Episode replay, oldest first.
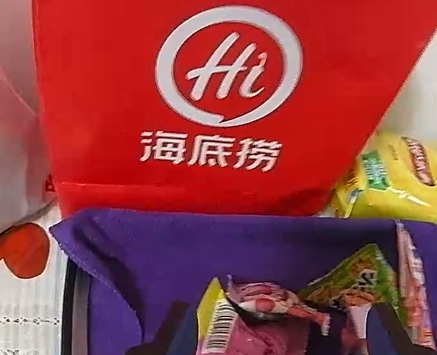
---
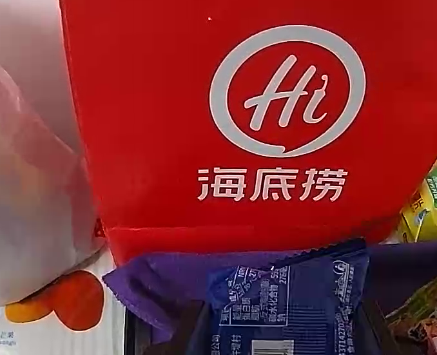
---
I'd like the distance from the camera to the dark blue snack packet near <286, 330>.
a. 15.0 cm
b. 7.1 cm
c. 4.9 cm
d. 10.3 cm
d
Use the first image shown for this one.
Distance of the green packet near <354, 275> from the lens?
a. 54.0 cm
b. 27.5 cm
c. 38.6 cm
b
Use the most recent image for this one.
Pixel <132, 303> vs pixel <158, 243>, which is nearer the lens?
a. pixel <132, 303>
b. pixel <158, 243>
a
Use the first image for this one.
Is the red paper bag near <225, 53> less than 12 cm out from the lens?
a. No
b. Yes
a
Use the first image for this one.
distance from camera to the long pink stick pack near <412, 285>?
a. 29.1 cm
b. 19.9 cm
a
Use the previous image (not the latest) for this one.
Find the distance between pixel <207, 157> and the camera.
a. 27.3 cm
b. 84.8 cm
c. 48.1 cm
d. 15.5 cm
a
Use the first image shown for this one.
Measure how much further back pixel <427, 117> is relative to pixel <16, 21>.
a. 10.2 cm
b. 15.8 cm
b
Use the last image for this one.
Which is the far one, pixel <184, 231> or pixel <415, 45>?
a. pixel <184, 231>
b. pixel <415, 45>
a
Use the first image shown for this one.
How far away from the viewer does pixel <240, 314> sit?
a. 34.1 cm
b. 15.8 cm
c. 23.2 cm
c
